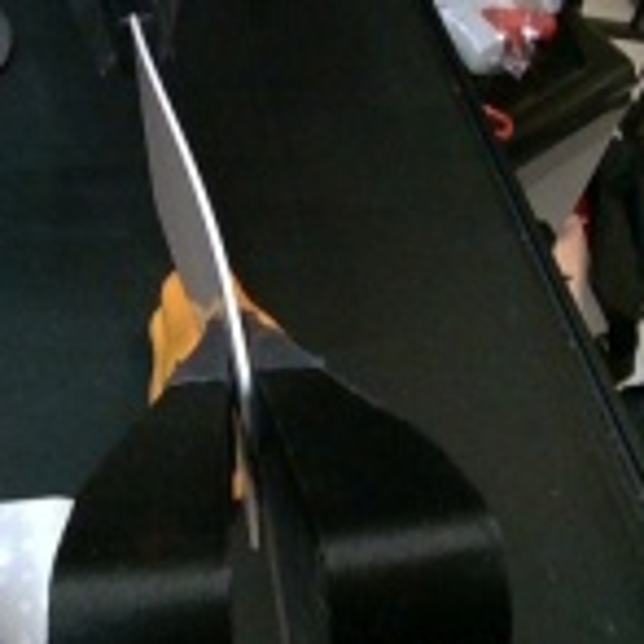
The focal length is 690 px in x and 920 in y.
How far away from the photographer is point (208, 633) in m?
0.07

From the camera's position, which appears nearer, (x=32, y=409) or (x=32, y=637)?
(x=32, y=637)

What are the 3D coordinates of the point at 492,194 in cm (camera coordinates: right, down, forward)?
(8.4, -4.8, 35.2)

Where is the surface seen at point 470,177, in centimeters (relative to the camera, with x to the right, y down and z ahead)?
(7.4, -5.5, 35.3)

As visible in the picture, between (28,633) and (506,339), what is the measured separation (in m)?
0.21

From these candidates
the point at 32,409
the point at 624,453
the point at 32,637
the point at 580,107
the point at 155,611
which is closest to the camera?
the point at 155,611

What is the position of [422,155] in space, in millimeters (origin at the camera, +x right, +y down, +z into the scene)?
(50, -63, 350)

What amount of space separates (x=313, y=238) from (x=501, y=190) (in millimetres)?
107

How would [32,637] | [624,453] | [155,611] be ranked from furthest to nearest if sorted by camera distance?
[624,453] > [32,637] > [155,611]

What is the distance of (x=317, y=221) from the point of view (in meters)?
0.31

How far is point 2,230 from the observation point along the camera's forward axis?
0.870 ft

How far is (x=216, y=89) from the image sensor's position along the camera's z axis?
33.5cm

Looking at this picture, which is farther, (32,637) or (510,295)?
(510,295)

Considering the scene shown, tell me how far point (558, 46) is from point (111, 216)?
590 millimetres

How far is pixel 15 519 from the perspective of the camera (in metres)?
0.18

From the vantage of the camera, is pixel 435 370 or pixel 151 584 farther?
pixel 435 370

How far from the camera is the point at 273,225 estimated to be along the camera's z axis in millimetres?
304

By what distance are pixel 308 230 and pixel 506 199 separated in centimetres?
10.7

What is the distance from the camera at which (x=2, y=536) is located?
179 millimetres

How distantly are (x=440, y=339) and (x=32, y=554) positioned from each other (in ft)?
0.59

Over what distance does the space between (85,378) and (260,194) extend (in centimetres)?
10.5

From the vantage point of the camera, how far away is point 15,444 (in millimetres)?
229

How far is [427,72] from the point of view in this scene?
38.3cm
